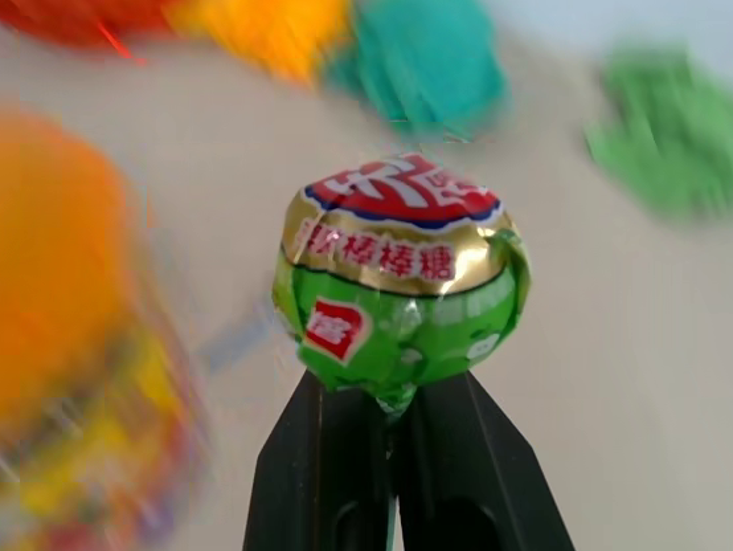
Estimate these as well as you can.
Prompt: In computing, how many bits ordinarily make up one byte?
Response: Eight bits

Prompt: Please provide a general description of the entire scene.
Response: A dark gripper holds a wrapped lollipop with a green, gold and red printed wrapper above a pale surface. Behind it, out of focus, are several soft-looking items in red, yellow, teal and green. A blurred object with an orange top and multicoloured lower part stands on the left.

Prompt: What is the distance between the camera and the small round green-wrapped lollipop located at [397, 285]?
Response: 5.8 cm.

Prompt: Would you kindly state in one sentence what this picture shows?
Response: The picture shows a brightly wrapped lollipop held between the dark jaws of a gripper, with blurred colourful items on a pale surface behind it.

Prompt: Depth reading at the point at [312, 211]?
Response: 6.5 cm.

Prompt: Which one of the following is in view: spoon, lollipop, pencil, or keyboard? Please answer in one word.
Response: Lollipop

